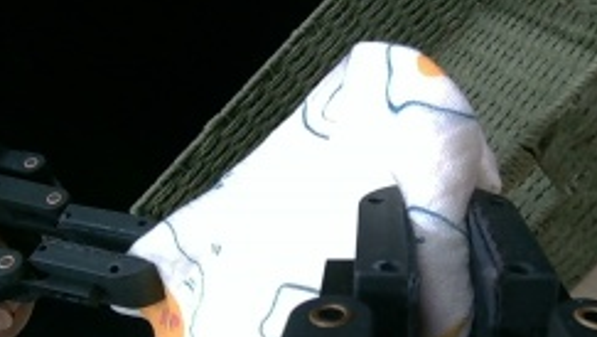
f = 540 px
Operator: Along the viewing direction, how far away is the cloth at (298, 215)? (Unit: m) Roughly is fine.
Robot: 0.16 m.
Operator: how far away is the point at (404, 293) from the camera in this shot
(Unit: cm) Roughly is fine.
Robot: 8 cm.
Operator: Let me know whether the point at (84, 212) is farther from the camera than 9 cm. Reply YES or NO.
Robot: YES.
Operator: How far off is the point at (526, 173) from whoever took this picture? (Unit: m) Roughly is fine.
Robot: 0.24 m.
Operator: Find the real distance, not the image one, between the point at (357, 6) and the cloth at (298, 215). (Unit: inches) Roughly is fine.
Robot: 13 in.
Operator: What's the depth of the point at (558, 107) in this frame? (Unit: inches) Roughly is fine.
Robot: 9 in.
